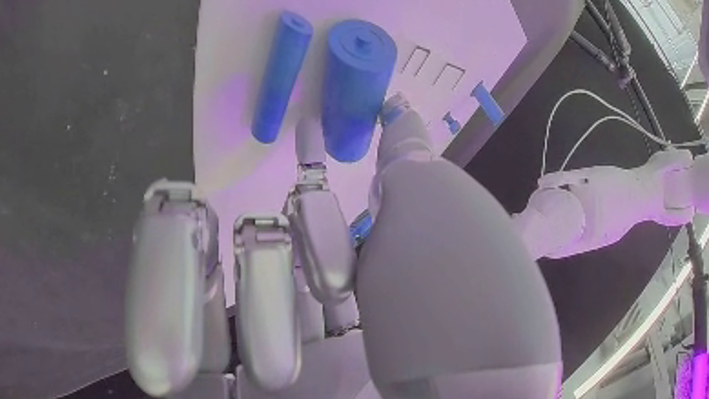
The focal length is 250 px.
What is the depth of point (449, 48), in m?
0.187
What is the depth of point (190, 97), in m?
0.092
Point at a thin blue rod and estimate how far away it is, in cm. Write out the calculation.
Pixel: (279, 77)
Endpoints: (264, 143), (298, 14)
Size in the image = sqrt((298 - 264)**2 + (143 - 14)**2) = 133 px
Real size ~ 5.1 cm
Depth = focal length * real size / size in the image = 250 * 5.1 / 133 = 9.6 cm
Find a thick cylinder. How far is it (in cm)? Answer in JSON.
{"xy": [356, 86], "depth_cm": 10.7}
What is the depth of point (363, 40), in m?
0.105
